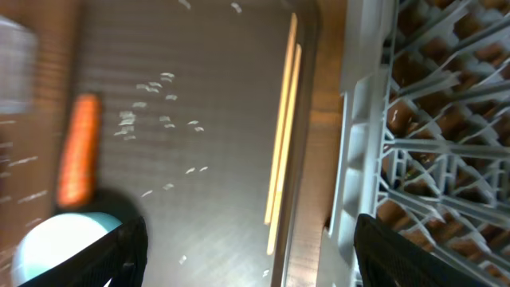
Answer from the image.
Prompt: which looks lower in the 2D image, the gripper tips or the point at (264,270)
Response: The point at (264,270)

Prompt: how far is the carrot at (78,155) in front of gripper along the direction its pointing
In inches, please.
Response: Approx. 7.7 inches

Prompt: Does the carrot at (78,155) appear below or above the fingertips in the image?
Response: Above

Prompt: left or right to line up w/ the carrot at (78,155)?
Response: Left

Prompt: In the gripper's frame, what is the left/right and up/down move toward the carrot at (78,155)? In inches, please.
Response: 8.2 inches to the left and 2.8 inches down

